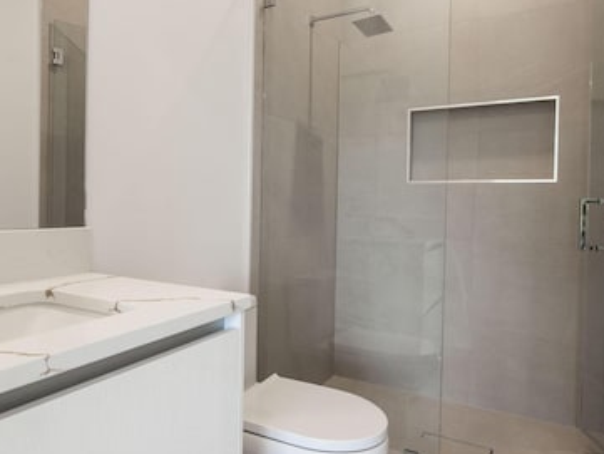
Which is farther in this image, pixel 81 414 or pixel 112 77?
pixel 112 77

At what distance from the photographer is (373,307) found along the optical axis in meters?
2.17

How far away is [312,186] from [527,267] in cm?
112

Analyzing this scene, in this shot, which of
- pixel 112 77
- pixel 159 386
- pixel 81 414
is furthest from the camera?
pixel 112 77

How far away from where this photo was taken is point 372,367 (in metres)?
2.16

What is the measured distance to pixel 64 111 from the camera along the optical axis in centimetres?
114

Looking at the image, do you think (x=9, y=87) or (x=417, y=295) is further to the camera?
(x=417, y=295)

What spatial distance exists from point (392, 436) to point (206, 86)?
1572mm

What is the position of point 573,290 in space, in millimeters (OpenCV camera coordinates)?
(1232, 287, 2263)

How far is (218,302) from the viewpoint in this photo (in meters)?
0.90

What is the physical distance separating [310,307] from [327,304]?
0.35 feet

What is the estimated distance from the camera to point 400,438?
1873 millimetres

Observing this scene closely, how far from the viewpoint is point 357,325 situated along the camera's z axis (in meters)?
2.22

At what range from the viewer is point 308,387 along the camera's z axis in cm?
163

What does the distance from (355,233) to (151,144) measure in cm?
115

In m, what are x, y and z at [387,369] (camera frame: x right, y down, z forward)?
(0.37, 0.65, 2.12)

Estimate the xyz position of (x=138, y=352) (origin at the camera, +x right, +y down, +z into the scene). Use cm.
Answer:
(-29, 22, 74)

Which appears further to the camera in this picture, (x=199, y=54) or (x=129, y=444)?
(x=199, y=54)

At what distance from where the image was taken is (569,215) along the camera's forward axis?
88.3 inches

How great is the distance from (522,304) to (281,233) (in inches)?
49.0

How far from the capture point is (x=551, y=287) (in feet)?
7.51

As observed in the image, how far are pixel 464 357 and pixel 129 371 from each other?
6.93 ft

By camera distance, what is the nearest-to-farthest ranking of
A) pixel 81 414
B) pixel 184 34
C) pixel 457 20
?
pixel 81 414 < pixel 184 34 < pixel 457 20
